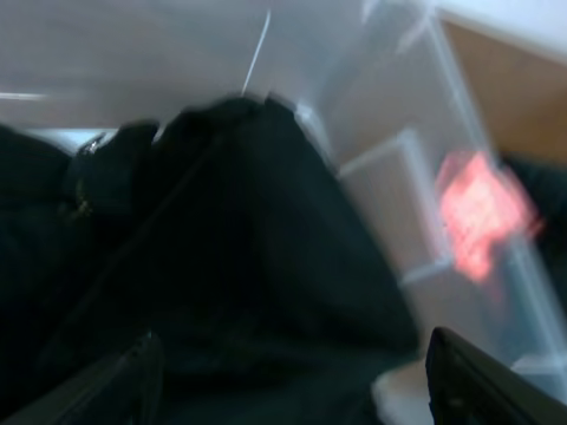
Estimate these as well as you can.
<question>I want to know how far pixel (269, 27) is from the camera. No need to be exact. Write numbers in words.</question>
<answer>twenty-one centimetres</answer>
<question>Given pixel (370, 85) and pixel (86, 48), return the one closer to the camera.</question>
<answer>pixel (86, 48)</answer>
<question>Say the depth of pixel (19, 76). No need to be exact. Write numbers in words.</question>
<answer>twenty-two centimetres</answer>
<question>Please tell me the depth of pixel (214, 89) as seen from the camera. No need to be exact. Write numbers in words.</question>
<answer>twenty-five centimetres</answer>
